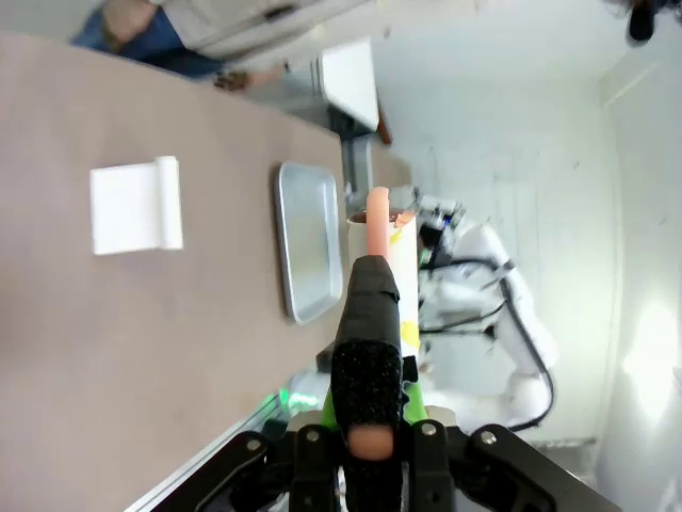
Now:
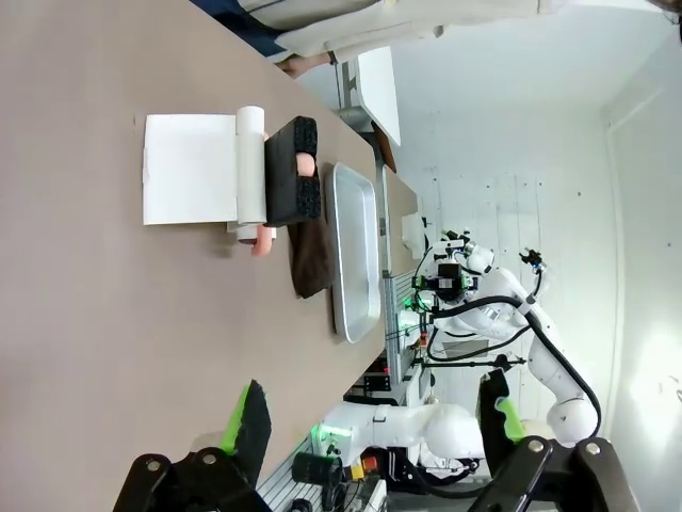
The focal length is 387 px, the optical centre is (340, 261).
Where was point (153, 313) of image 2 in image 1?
[107, 315]
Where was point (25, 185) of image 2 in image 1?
[7, 242]
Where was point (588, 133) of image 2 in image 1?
[586, 104]
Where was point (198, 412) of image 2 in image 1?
[148, 385]
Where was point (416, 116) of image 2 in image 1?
[412, 87]
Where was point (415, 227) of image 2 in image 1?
[406, 198]
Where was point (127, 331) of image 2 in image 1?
[88, 330]
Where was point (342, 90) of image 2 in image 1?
[316, 77]
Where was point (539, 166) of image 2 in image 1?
[536, 137]
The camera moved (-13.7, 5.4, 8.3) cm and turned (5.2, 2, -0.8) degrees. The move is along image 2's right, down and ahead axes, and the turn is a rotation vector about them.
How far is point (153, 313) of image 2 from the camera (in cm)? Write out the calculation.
In image 1: (107, 315)
Lens distortion: too large to triangulate
Estimated depth ~ 31.7 cm
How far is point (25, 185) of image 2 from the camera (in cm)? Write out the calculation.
In image 1: (7, 242)
Lens distortion: too large to triangulate
Estimated depth ~ 19.6 cm
